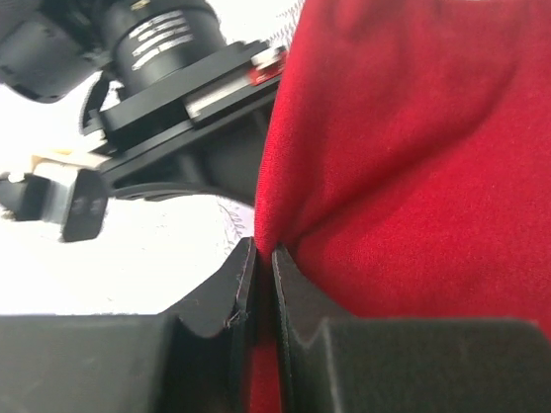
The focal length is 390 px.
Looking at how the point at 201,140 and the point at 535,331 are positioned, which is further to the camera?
the point at 201,140

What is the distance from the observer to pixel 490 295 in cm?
14.8

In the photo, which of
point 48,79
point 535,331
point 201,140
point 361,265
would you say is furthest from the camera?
point 48,79

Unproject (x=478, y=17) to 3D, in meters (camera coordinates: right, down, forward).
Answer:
(0.099, -0.092, 0.188)

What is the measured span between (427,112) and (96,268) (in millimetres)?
404

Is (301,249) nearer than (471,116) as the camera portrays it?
Yes

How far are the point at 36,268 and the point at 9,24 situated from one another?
1.269 feet

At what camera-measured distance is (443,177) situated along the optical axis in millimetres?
167

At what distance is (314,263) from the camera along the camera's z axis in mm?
149

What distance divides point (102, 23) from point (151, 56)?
3.8 cm

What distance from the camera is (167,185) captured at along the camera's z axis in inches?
6.66

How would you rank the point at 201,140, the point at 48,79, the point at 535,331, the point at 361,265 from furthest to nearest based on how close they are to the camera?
the point at 48,79, the point at 201,140, the point at 361,265, the point at 535,331

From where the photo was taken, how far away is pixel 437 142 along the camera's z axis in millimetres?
170

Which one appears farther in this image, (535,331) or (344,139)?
(344,139)

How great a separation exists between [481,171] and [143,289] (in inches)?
12.13

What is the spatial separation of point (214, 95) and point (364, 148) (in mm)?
68

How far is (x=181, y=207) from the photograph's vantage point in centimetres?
35.0

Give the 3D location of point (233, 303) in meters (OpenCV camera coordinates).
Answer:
(-0.009, 0.021, 0.085)

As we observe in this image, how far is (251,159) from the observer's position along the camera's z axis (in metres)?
0.176

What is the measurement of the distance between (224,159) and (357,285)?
0.263 feet

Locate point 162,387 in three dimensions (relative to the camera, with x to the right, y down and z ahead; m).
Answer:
(-0.011, 0.018, 0.038)

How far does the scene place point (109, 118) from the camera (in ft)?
0.533

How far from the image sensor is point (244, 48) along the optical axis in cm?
16.1
